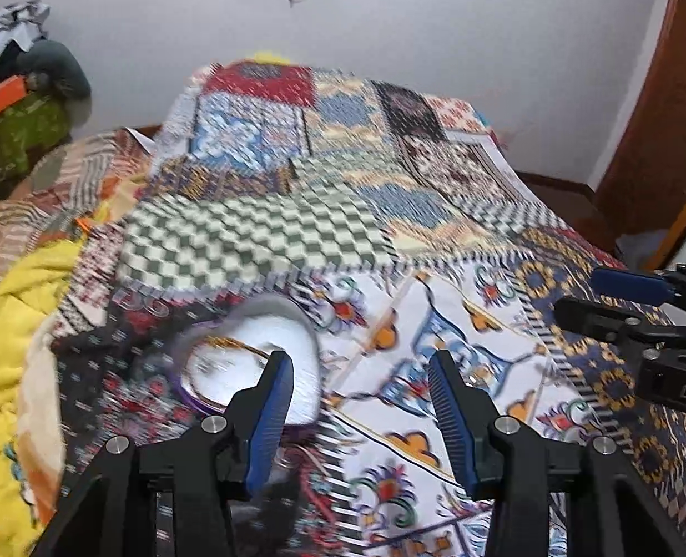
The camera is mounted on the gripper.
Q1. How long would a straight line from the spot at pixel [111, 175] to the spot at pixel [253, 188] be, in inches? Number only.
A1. 22.7

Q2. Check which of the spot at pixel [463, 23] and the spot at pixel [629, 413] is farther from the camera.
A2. spot at pixel [463, 23]

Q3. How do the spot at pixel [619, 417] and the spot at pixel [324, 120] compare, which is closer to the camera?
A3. spot at pixel [619, 417]

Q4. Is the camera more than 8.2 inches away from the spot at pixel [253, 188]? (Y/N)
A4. Y

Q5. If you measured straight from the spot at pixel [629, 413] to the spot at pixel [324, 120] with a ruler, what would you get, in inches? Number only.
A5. 26.4

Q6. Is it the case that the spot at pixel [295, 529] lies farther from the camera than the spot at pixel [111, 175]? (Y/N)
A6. N

